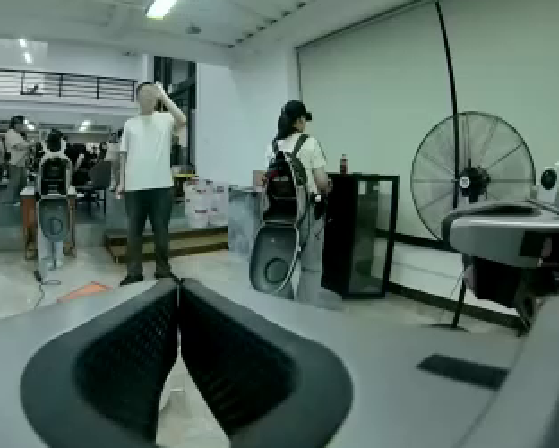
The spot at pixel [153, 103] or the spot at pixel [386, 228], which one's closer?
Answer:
the spot at pixel [153, 103]
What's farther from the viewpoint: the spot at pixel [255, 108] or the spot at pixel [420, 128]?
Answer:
the spot at pixel [255, 108]
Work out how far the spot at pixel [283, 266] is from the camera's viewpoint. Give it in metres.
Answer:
1.70 m
